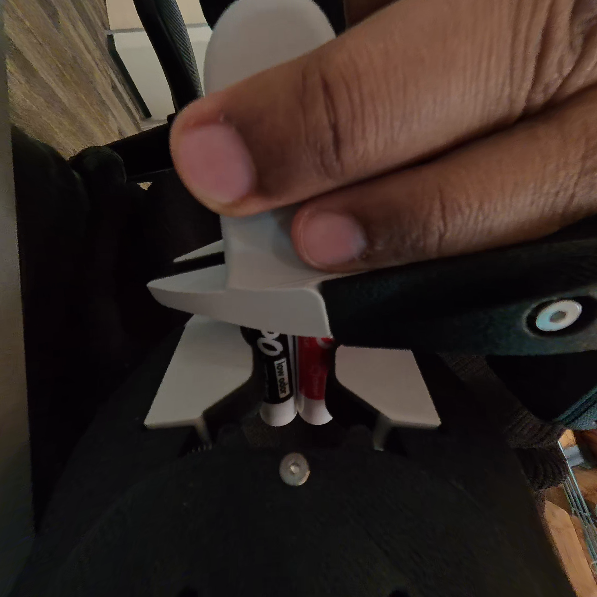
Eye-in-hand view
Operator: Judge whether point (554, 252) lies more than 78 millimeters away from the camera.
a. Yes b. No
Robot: b
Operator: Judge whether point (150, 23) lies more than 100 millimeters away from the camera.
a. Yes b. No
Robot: a
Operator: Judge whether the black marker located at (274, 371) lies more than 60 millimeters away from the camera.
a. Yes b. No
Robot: a
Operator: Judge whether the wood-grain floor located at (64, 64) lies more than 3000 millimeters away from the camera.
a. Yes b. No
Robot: b
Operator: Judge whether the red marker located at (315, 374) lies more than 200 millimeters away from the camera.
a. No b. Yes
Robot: a
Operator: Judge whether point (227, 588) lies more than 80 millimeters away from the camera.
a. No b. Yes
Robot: a
